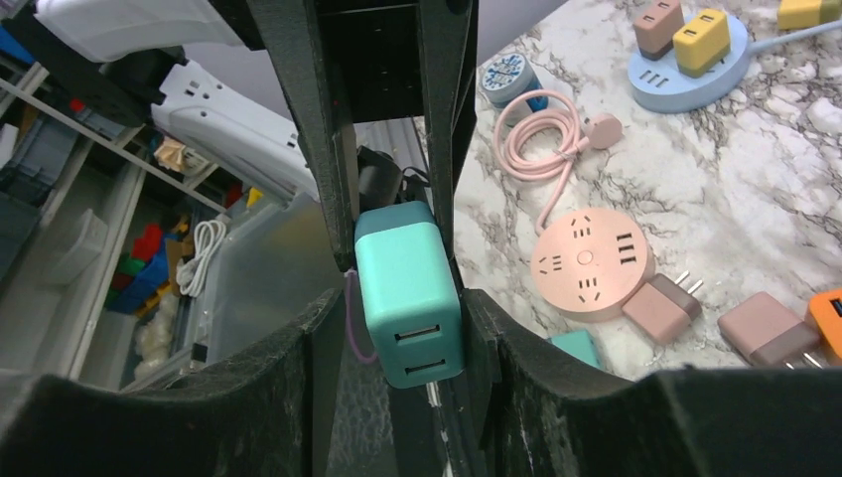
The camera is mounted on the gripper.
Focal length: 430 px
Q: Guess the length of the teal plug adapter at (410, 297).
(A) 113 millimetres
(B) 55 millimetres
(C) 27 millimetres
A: B
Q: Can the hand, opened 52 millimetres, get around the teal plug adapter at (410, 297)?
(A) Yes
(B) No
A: A
